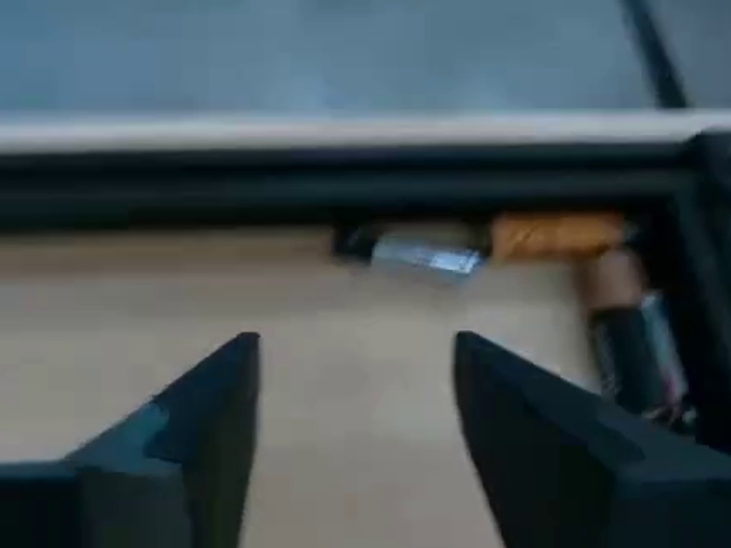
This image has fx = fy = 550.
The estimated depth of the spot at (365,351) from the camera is 17.0 centimetres.
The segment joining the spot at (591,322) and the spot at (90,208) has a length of 16.0 centimetres.
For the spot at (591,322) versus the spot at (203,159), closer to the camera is the spot at (203,159).
